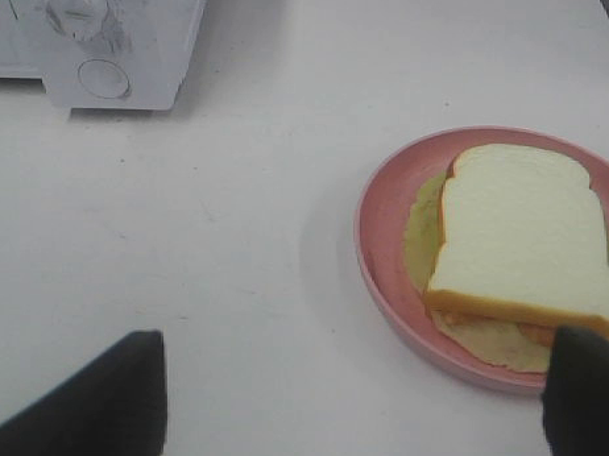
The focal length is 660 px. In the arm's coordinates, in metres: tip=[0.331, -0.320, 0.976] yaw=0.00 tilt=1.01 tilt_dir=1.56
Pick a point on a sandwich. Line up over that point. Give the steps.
Sandwich: pixel (525, 235)
Going straight down, the gripper lands: below the picture
Offset right in the picture ≈ 0.115 m
Offset up in the picture ≈ 0.178 m
Picture right, in the arm's axes = (cos(yaw), sin(yaw)) = (cos(0.00), sin(0.00)) = (1.000, 0.000)
Picture up, in the arm's axes = (-sin(yaw), cos(yaw)) = (0.000, 1.000)
Move = offset right · picture right + offset up · picture up = 0.115 · (1.000, 0.000) + 0.178 · (0.000, 1.000) = (0.115, 0.178) m
New position = tip + move = (0.331, -0.320) + (0.115, 0.178) = (0.446, -0.142) m
Distance to move = √(0.115² + 0.178²) = 0.212 m
Lined up to begin with (within 0.02 m)? 0.212 ≥ 0.02, so no
